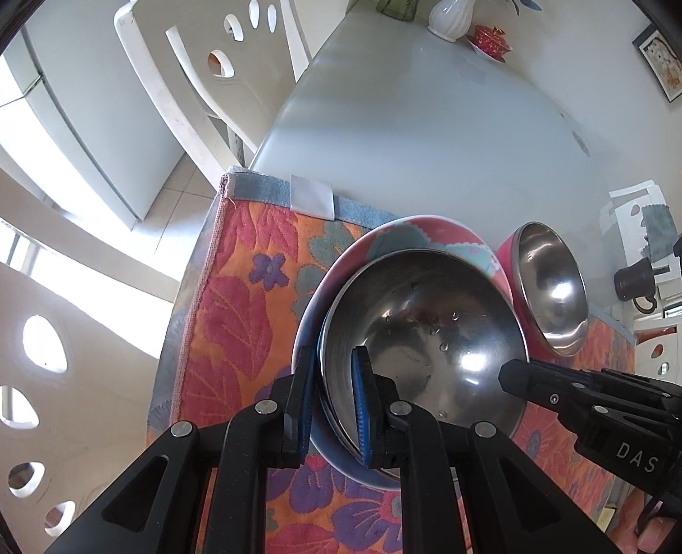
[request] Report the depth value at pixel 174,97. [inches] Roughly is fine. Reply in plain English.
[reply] Pixel 174,97 sits 6 in from the camera.
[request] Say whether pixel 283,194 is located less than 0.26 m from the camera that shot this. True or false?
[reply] true
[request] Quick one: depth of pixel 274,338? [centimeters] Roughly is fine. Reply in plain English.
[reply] Pixel 274,338 sits 16 cm from the camera.
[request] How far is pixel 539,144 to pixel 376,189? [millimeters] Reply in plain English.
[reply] Measured point to point, pixel 539,144 and pixel 376,189 are 389 mm apart.
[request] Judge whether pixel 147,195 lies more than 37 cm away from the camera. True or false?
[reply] true
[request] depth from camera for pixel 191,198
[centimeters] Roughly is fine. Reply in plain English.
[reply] In this image, the depth of pixel 191,198 is roughly 88 cm.
